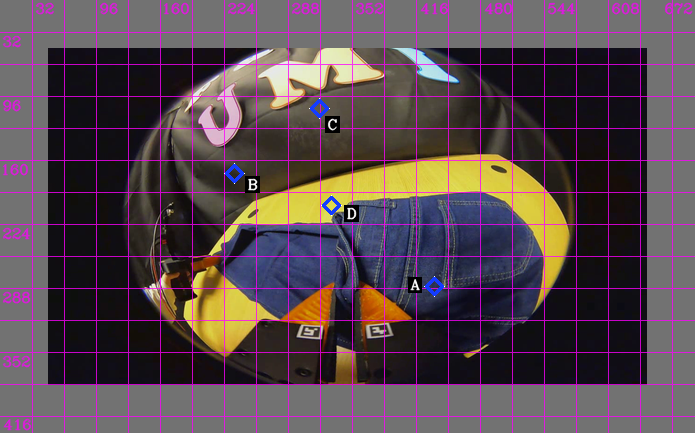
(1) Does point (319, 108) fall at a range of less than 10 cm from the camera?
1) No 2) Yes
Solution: 1
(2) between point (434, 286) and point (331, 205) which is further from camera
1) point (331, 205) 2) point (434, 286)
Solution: 1
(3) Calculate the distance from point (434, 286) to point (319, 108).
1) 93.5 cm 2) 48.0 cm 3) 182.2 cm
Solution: 2
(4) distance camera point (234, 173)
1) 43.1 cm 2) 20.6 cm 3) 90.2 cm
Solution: 1
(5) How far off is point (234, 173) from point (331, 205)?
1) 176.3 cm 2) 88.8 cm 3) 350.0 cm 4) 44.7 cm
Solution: 4
